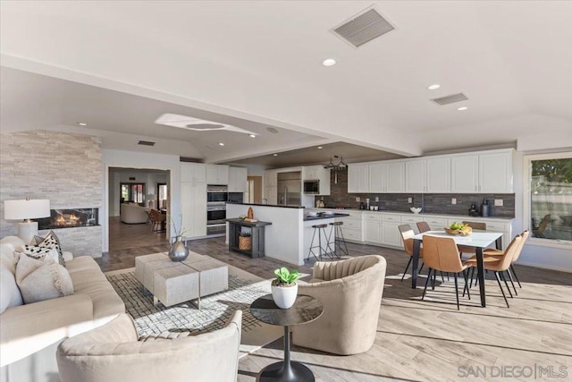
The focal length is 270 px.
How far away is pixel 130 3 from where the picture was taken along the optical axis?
1.92 meters

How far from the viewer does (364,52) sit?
2.65 meters

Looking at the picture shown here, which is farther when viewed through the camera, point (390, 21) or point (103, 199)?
point (103, 199)

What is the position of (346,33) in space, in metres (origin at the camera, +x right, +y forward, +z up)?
(0.52, 2.33, 1.36)

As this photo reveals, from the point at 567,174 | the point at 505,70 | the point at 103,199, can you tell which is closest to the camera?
the point at 505,70

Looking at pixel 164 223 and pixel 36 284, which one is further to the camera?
pixel 164 223

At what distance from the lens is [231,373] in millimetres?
1343

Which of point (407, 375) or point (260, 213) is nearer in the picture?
point (407, 375)

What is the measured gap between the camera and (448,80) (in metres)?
3.25

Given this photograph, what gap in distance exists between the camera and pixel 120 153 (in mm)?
6996

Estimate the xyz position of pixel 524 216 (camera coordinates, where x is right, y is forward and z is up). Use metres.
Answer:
(4.71, 5.33, -0.50)

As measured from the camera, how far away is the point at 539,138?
5.03 meters

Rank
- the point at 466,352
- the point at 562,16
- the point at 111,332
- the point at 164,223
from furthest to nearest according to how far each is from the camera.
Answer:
the point at 164,223 > the point at 466,352 > the point at 562,16 > the point at 111,332

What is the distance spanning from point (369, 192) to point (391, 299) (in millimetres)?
4522

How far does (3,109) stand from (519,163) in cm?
848

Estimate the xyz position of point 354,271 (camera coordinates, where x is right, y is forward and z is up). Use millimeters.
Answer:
(699, 2754, -822)

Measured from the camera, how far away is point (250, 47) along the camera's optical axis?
2561 millimetres

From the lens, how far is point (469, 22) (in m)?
2.17

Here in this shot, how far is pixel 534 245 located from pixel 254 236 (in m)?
5.50

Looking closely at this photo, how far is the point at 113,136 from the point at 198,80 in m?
4.75

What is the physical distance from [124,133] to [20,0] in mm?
4917

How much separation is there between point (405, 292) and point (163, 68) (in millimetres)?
4072

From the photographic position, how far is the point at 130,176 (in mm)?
14039
